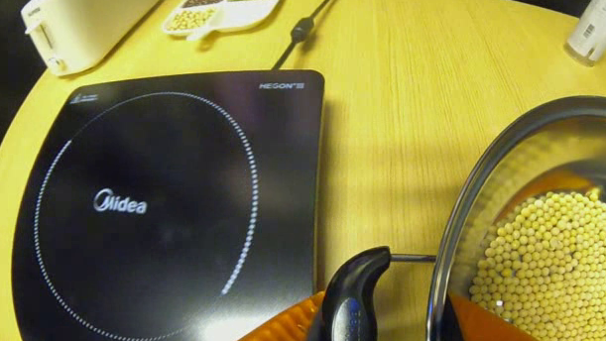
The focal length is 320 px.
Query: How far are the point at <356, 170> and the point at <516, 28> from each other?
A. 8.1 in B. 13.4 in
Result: B
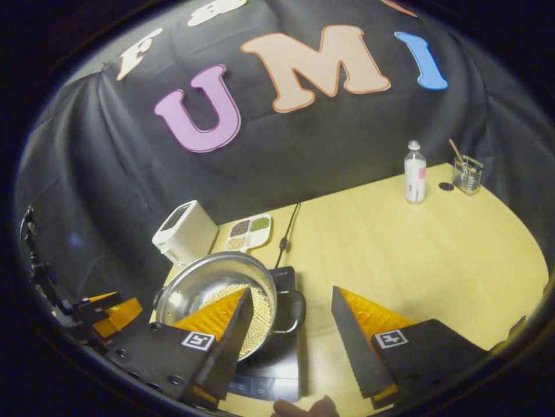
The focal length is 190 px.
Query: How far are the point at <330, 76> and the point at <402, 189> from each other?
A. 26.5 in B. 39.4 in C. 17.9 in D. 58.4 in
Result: C
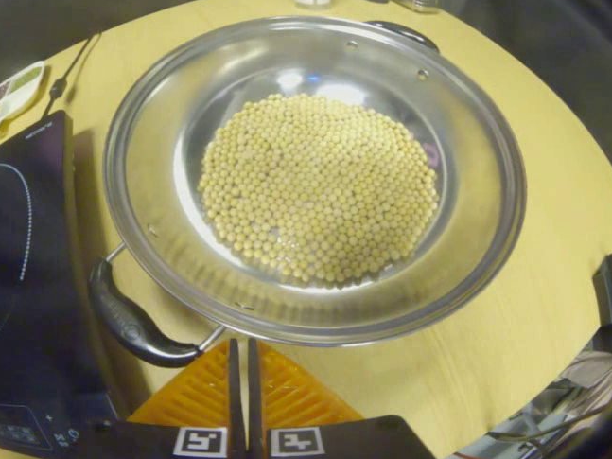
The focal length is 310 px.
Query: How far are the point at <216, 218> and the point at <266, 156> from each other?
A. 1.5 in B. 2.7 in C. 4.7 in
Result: B
